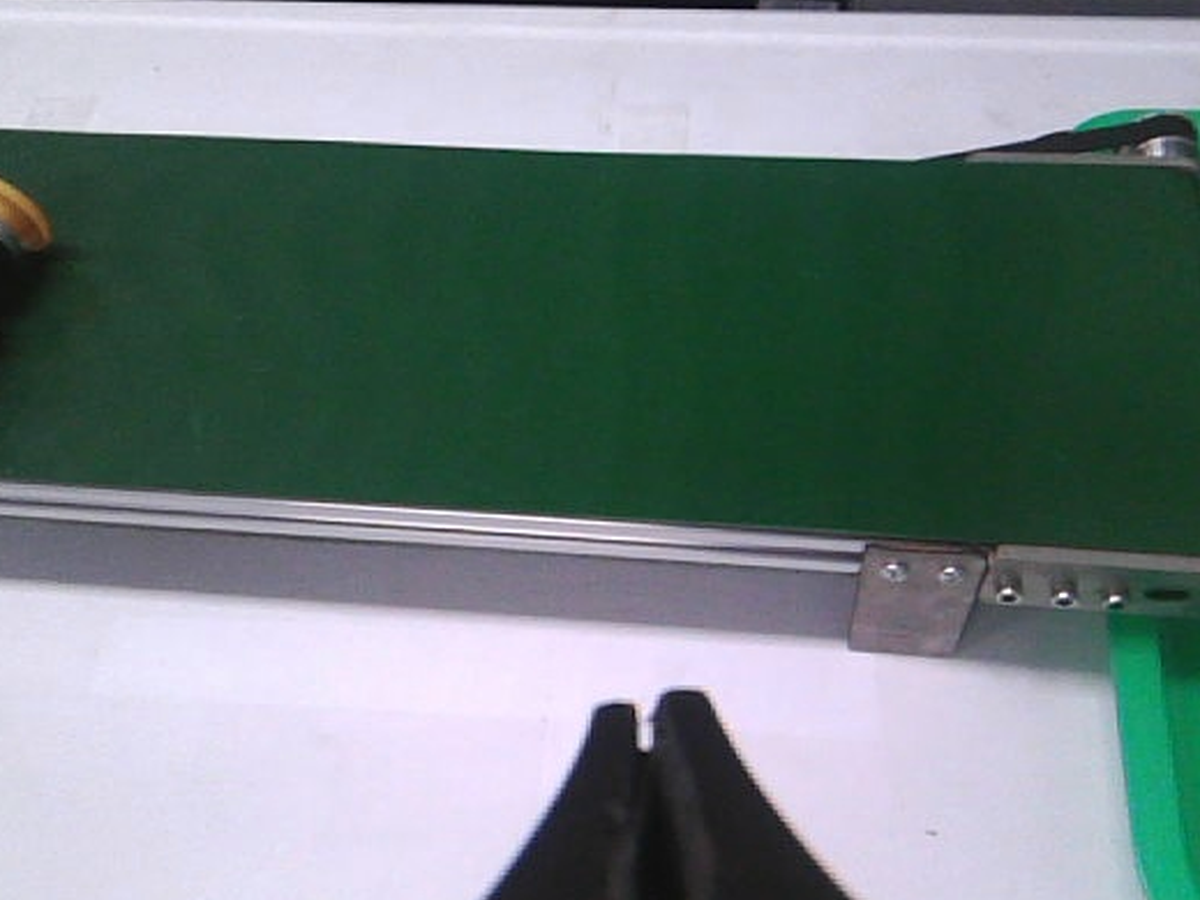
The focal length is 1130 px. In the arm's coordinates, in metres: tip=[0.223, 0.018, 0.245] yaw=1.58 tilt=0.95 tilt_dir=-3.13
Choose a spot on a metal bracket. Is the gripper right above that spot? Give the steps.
Metal bracket: at (917, 587)
Spot straight below the gripper: below the picture
Error right in the picture ≈ 0.071 m
Error up in the picture ≈ 0.118 m
Picture right, in the arm's axes = (cos(yaw), sin(yaw)) = (cos(1.58), sin(1.58)) = (-0.009, 1.000)
Picture up, in the arm's axes = (-sin(yaw), cos(yaw)) = (-1.000, -0.009)
Move = error right × picture right + error up × picture up = 0.071 × (-0.009, 1.000) + 0.118 × (-1.000, -0.009) = (-0.119, 0.070) m
New position = tip + move = (0.223, 0.018) + (-0.119, 0.070) = (0.104, 0.088) m
Distance to move = √((-0.119)² + 0.070²) = 0.138 m
Lined up (within 0.02 m)? 0.138 ≥ 0.02, so no
